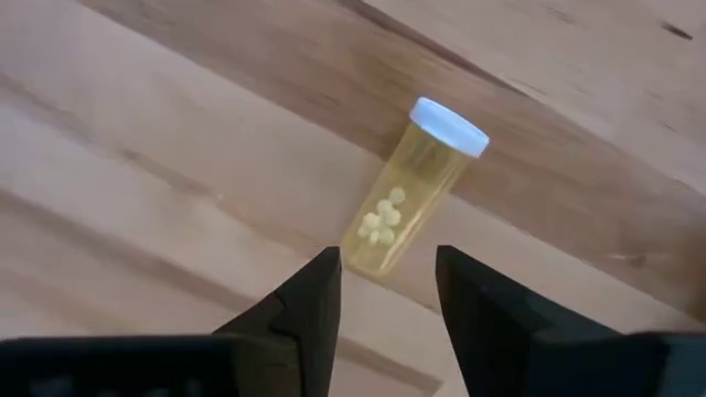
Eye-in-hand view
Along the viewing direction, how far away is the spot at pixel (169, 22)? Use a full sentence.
From where the picture was taken, the spot at pixel (169, 22) is about 12.3 cm away.

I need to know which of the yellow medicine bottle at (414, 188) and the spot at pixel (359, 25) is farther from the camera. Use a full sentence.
In this photo, of the yellow medicine bottle at (414, 188) and the spot at pixel (359, 25), the more distant one is the yellow medicine bottle at (414, 188).

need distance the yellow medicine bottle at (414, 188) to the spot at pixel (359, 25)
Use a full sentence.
Taking depth into account, the yellow medicine bottle at (414, 188) and the spot at pixel (359, 25) are 6.2 cm apart.

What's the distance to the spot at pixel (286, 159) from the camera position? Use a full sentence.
The spot at pixel (286, 159) has a depth from the camera of 14.0 cm.

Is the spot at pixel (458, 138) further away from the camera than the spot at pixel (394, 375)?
nope

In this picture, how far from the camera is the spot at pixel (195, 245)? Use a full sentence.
The camera sees the spot at pixel (195, 245) at a depth of 15.9 cm.

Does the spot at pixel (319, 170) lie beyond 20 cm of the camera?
nope

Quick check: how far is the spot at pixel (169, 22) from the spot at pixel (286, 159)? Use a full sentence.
From the spot at pixel (169, 22) to the spot at pixel (286, 159) it is 6.2 cm.

